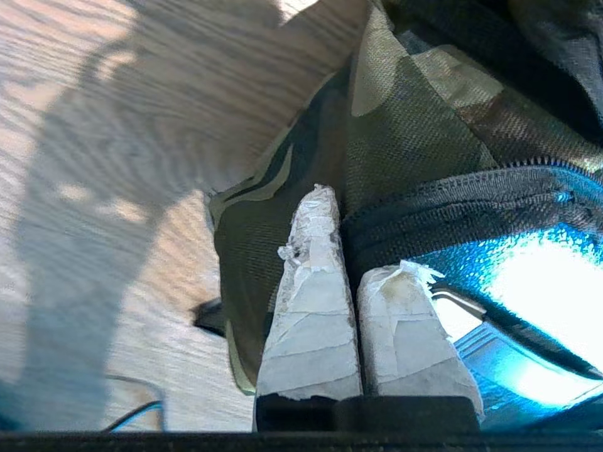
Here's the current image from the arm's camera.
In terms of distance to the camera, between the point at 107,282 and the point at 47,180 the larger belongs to the point at 107,282.
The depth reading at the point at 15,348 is 17 inches.
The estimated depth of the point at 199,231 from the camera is 14 inches.
